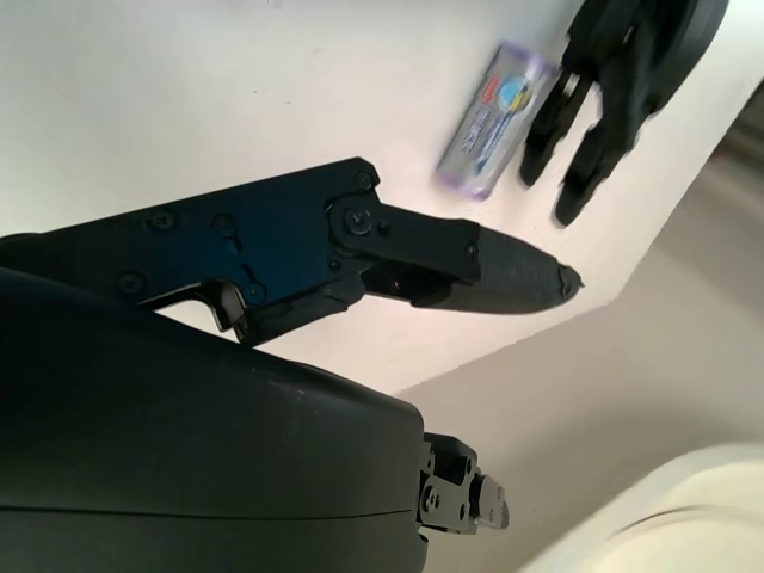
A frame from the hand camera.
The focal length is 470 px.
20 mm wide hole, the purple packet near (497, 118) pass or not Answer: no
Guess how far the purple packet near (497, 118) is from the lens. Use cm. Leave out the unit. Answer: 35.0
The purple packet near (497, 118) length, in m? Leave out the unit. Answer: 0.114
